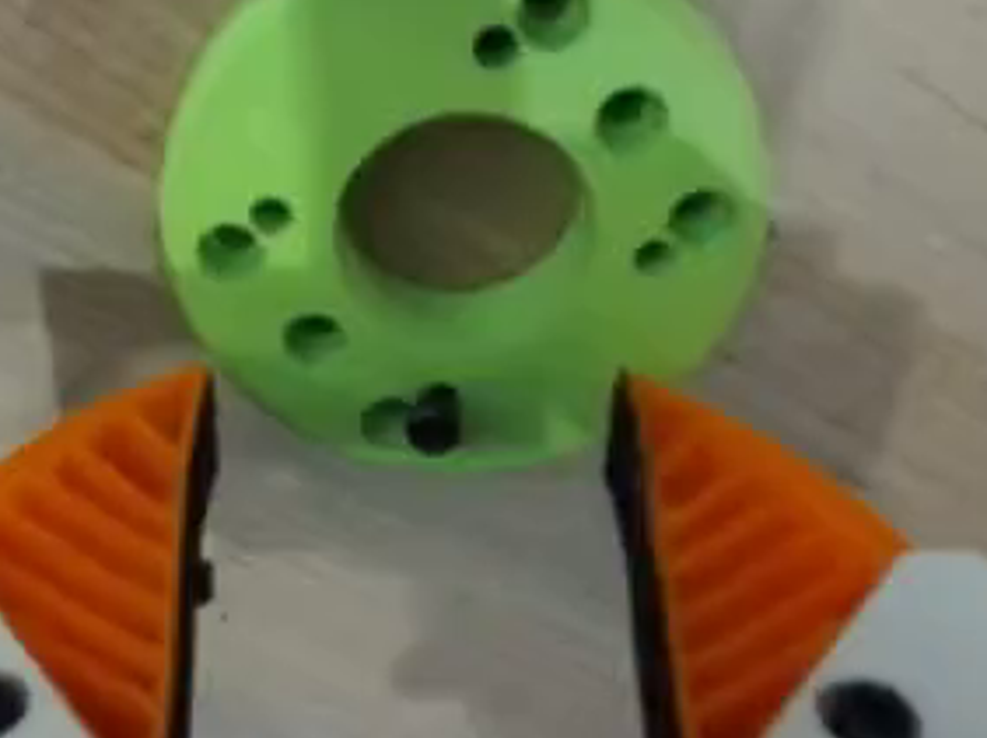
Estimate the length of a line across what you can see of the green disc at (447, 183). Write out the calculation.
Real span ~ 8.7 cm
Edge pixels: (162, 183), (768, 183)
Span in the image = 768 - 162 = 606 px
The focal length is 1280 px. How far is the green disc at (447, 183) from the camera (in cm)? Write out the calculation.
Depth = focal length * real span / span in the image = 1280 * 8.7 / 606 = 18.4 cm
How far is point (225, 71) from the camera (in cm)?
17.3
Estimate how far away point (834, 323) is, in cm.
21.8
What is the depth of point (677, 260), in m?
0.191
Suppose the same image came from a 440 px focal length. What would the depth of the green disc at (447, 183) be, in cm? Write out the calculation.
Depth = focal length * real span / span in the image = 440 * 8.7 / 606 = 6.3 cm
